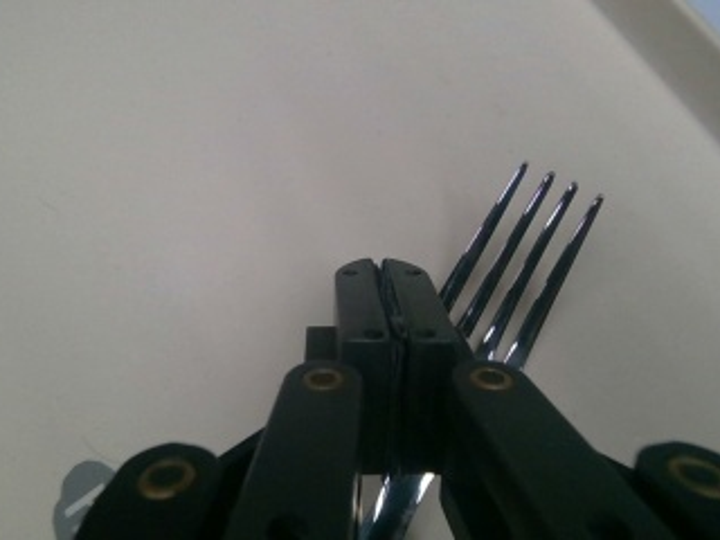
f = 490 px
Does the tines at (523, 271) appear closer to the camera than the point at (534, 91) in this picture? Answer yes or no.
yes
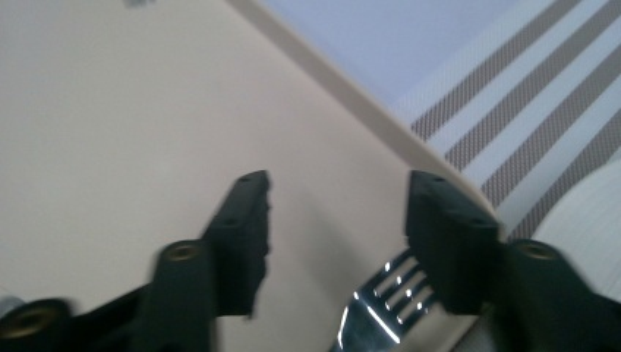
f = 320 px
Does the silver tines at (384, 304) appear closer to the camera than the point at (451, 143) in this picture? Answer yes or no.
yes
